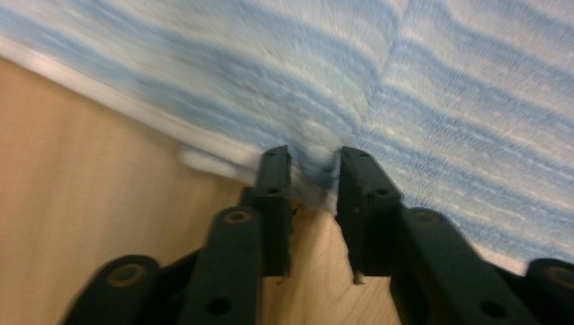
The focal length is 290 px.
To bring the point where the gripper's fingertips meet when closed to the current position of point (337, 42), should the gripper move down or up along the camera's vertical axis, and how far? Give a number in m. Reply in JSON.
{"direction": "up", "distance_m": 0.052}

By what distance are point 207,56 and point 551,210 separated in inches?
6.54

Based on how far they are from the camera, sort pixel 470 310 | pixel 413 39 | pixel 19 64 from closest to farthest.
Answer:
pixel 470 310 < pixel 19 64 < pixel 413 39

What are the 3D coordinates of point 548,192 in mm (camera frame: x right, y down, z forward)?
(122, 14, 136)

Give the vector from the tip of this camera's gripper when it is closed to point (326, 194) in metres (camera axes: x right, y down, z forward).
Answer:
(0.006, 0.005, 0.002)

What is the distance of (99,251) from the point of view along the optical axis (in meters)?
0.12

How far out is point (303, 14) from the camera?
0.10m

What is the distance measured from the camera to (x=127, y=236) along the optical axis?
4.89 inches

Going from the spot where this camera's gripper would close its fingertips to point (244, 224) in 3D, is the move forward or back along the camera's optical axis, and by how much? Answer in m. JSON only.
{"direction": "back", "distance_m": 0.044}

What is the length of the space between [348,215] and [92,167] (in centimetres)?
10.6

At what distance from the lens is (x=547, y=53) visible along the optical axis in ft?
0.42

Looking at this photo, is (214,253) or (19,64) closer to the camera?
(214,253)

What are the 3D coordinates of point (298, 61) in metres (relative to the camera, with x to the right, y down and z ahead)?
(0.004, -0.036, 0.105)

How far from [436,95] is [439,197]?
1.74 inches

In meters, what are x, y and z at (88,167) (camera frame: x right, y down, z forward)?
(-0.083, 0.002, 0.122)

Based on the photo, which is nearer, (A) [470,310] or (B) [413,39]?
(A) [470,310]

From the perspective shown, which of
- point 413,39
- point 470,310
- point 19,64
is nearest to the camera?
point 470,310

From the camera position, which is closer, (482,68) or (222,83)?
(222,83)

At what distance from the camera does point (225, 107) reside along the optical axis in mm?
105

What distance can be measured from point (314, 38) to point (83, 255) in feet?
0.42

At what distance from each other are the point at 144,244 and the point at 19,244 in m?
0.05

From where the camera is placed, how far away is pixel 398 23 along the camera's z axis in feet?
0.39

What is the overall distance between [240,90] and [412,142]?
0.243 feet

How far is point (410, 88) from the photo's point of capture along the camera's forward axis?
0.398 ft

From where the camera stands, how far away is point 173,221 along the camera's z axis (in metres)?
0.11

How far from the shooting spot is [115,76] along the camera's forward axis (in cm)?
10.0

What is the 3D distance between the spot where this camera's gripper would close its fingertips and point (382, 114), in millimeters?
41
